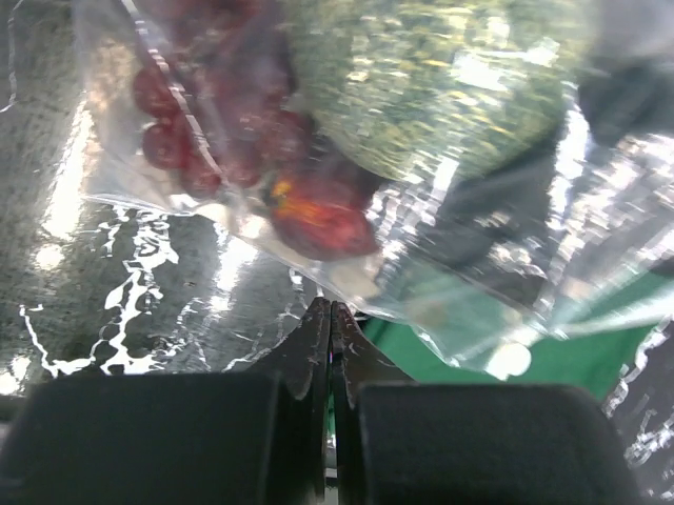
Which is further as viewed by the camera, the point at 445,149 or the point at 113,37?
the point at 113,37

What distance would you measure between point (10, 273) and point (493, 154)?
250mm

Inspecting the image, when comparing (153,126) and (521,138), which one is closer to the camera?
(521,138)

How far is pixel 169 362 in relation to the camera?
0.882ft

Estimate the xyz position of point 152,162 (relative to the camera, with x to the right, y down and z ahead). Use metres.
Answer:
(-0.082, -0.041, 0.180)

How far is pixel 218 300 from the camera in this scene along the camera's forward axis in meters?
0.261

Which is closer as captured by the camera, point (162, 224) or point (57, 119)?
point (57, 119)

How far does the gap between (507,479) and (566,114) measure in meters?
0.150

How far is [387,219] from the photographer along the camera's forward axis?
0.175 m

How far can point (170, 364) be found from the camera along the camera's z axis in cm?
27.0

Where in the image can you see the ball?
(442,85)

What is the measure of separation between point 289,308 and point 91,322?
0.120 meters

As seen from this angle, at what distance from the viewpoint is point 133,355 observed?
0.259 metres

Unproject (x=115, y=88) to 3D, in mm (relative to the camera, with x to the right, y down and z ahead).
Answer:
(-106, -79, 192)

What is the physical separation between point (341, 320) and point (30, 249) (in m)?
0.198

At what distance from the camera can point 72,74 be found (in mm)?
193

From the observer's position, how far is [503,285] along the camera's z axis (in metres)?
0.165

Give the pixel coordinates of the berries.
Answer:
(212,117)

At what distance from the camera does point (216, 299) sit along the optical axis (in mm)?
261
